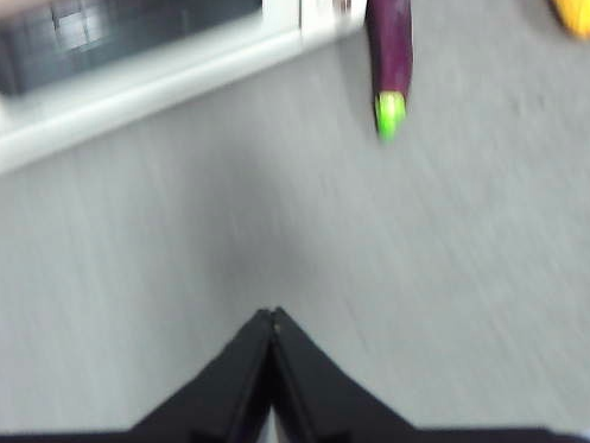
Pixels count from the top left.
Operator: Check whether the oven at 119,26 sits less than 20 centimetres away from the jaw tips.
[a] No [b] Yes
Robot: a
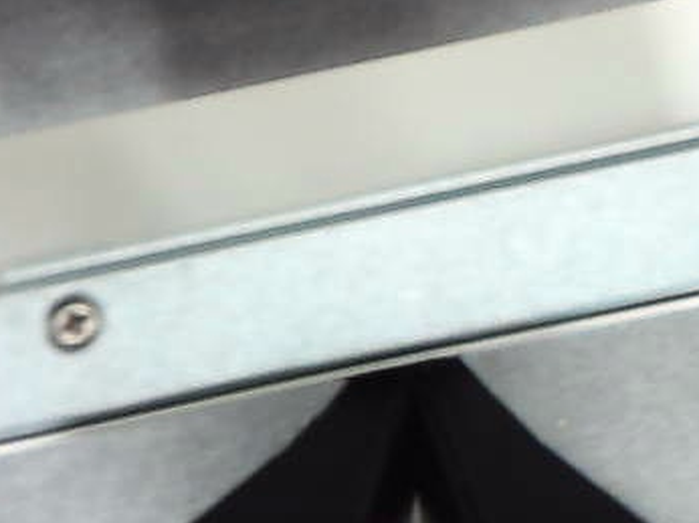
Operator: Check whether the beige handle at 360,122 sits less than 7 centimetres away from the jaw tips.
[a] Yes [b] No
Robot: a
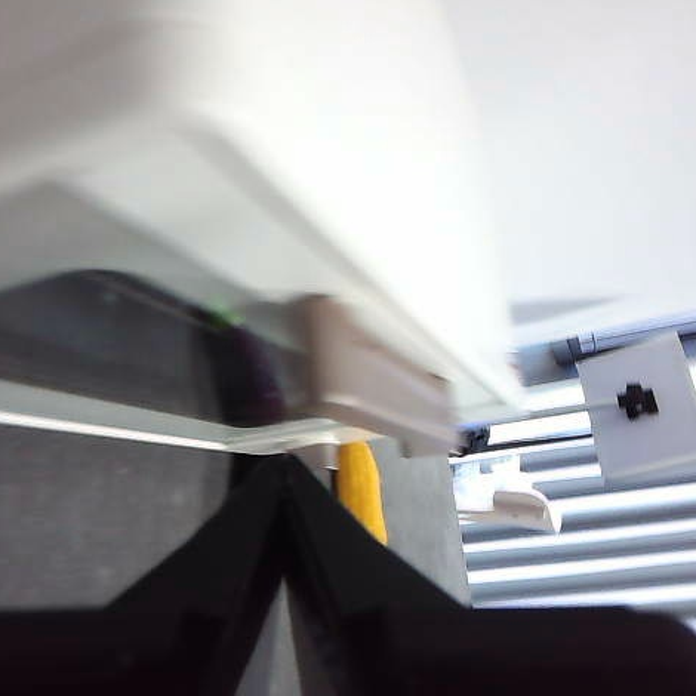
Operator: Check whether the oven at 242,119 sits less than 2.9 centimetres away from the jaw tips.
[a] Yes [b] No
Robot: b
